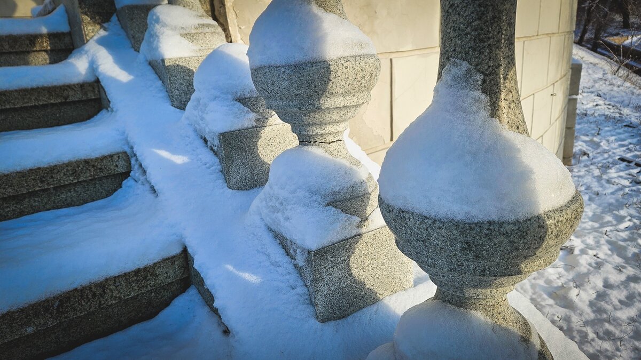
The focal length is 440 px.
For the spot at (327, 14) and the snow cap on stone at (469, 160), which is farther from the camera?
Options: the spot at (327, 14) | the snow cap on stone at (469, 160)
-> the spot at (327, 14)
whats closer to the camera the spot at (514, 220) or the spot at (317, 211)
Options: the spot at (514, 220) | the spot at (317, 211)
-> the spot at (514, 220)
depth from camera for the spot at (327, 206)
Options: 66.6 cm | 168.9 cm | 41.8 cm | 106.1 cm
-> 66.6 cm
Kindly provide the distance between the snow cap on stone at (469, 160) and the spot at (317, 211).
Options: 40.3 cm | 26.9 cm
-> 26.9 cm
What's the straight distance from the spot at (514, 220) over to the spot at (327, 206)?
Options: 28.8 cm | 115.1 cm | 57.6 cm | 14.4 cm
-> 28.8 cm
